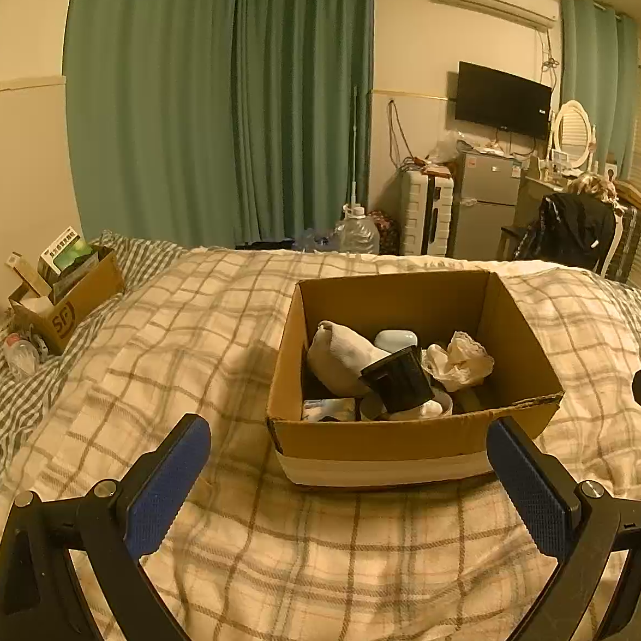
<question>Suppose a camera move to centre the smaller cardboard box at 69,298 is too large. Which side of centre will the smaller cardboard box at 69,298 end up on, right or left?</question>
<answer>right</answer>
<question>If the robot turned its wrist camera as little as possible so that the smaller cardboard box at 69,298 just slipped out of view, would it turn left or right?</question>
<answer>right</answer>
